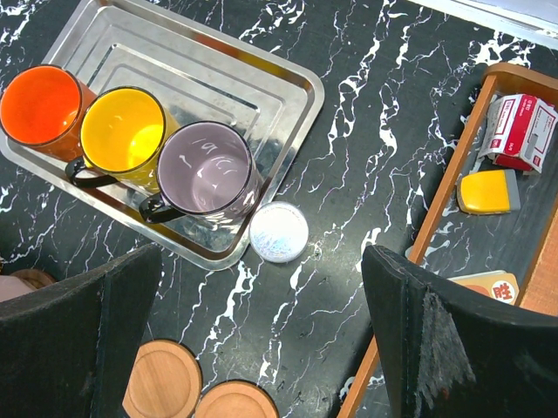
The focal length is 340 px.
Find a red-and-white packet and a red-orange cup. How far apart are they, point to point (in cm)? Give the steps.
Red-and-white packet: at (521, 121), depth ≈ 34.0 cm
Red-orange cup: at (45, 102), depth ≈ 37.3 cm
Gap across the image ≈ 50.1 cm
Depth gap = 37.3 - 34.0 = 3.3 cm
Total distance = sqrt(gap across the image^2 + depth gap^2) = sqrt(50.1^2 + 3.3^2) = 50.2 cm
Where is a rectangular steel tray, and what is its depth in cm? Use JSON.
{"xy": [204, 74], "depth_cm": 42.3}
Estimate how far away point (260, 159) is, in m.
0.398
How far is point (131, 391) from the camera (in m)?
0.363
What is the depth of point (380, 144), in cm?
39.0
